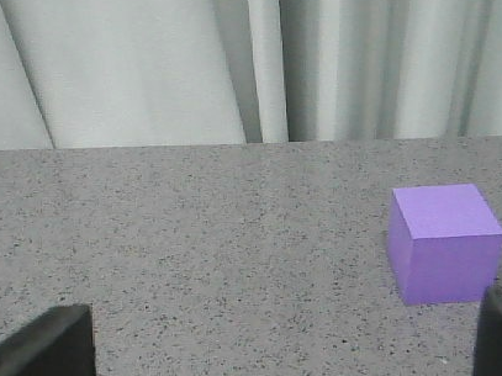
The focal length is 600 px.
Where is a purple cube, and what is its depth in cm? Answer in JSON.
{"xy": [445, 237], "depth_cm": 39.1}
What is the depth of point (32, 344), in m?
0.085
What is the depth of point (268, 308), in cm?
42.5
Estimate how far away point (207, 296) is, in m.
0.437
